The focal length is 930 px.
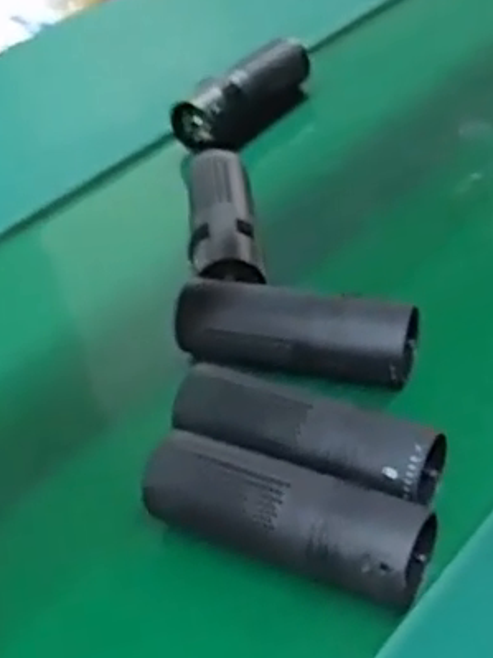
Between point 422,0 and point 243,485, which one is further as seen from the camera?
point 422,0

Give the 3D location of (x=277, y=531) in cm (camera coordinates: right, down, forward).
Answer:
(1.7, 11.0, 49.8)

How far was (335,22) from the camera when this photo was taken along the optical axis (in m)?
1.155

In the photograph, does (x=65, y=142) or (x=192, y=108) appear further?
(x=65, y=142)

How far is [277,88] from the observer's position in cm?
96.7

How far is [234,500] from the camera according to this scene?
512 millimetres

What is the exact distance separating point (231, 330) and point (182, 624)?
19.6cm

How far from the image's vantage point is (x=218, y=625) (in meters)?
0.575

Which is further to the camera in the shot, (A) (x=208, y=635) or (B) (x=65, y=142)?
(B) (x=65, y=142)

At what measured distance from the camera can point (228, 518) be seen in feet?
1.682

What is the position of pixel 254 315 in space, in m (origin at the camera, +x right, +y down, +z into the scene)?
(0.006, -0.009, 0.631)

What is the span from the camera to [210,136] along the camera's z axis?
0.907m

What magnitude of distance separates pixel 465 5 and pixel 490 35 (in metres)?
0.058

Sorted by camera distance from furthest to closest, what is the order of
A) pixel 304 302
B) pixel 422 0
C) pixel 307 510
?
pixel 422 0 > pixel 304 302 > pixel 307 510

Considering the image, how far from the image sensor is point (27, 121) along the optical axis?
1.054m

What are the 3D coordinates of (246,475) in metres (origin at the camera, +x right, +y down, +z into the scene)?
(0.000, 0.082, 0.516)

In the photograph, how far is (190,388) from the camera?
58.8cm

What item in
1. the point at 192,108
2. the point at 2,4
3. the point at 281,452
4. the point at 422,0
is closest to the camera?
the point at 281,452

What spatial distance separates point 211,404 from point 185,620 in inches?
5.41

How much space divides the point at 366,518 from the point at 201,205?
0.360m

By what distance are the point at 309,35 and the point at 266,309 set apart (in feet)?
2.033

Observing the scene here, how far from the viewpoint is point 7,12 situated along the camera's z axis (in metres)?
1.845
